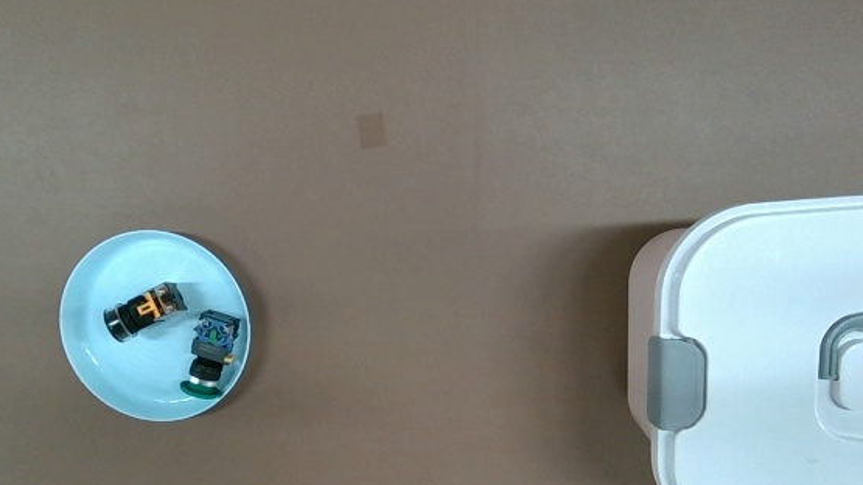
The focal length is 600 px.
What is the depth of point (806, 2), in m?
0.506
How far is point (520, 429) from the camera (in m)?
0.581
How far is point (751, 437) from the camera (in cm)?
41.1
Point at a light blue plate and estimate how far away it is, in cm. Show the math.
Location: (136, 373)
Edges: (59, 325), (249, 325)
Size in pixels = 249 − 59 = 190 px
Physical size ≈ 18.4 cm
Distance = focal length × physical size ÷ size in pixels = 600 × 18.4 ÷ 190 = 58.1 cm
